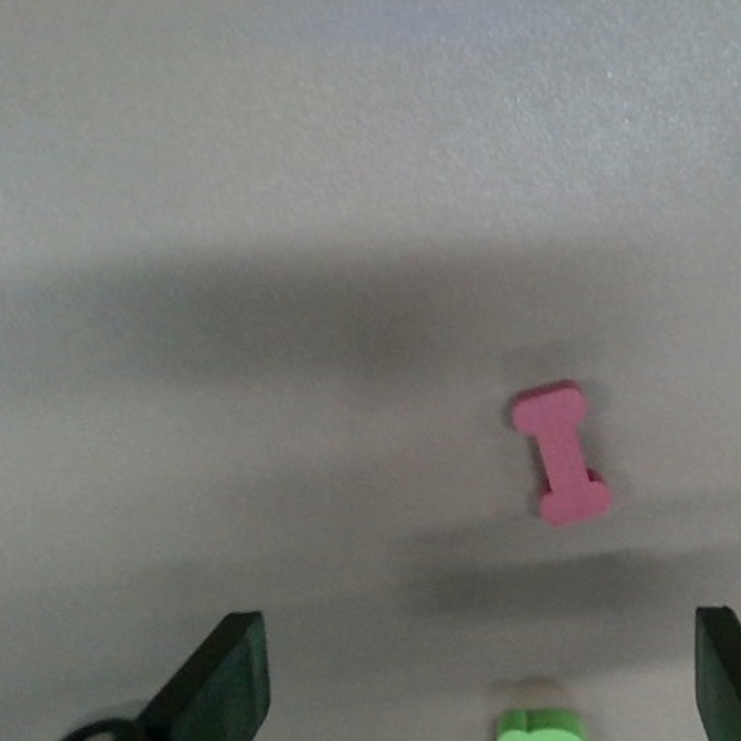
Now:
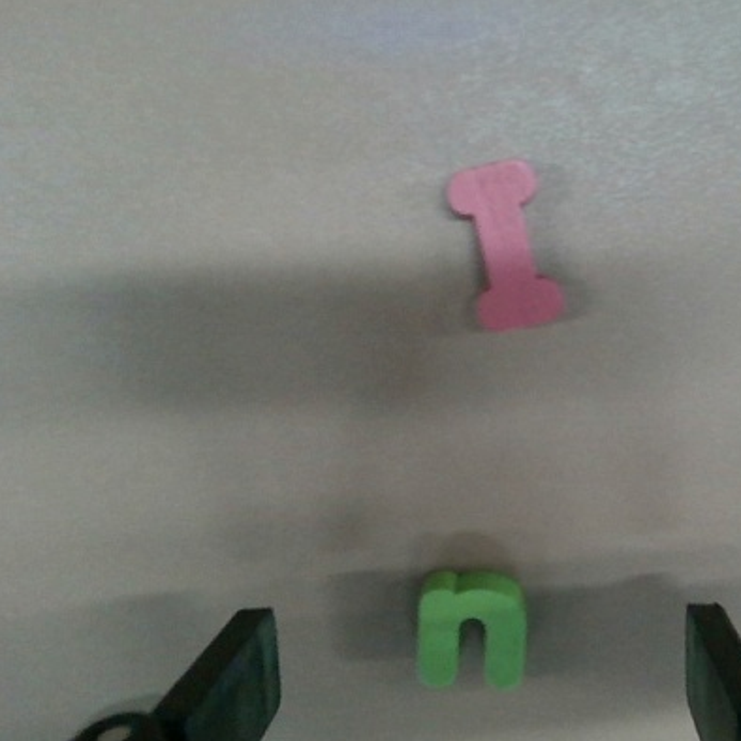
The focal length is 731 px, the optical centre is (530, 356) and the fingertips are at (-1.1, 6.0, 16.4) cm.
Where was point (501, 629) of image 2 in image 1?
out of view
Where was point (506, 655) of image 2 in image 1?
out of view
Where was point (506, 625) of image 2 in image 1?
out of view
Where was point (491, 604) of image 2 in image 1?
[557, 740]
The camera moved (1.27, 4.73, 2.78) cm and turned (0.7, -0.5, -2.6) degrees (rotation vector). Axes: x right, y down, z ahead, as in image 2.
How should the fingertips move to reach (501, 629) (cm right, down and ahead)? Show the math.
Match in image 1: out of view, so can't triangulate
Estimated depth ≈ 15.7 cm
Right of the camera = (x − centre x) × depth / focal length = (501 − 530) × 15.7 / 731 = -0.6 cm
Down from the camera = (y − centre y) × depth / focal length = (629 − 356) × 15.7 / 731 = 5.9 cm
From the fingertips = (right, down, depth) − fingertips = (-0.6, 5.9, 15.7) − (-1.1, 6.0, 16.4) = (0.5, -0.1, -0.7) cm
Between the fingers? yes
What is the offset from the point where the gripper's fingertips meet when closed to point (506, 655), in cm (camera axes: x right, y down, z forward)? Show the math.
Match in image 1: out of view, so can't triangulate
Estimated depth ≈ 15.8 cm
Right of the camera = (x − centre x) × depth / focal length = (506 − 530) × 15.8 / 731 = -0.5 cm
Down from the camera = (y − centre y) × depth / focal length = (655 − 356) × 15.8 / 731 = 6.5 cm
From the fingertips = (right, down, depth) − fingertips = (-0.5, 6.5, 15.8) − (-1.1, 6.0, 16.4) = (0.6, 0.5, -0.6) cm
Between the fingers? yes
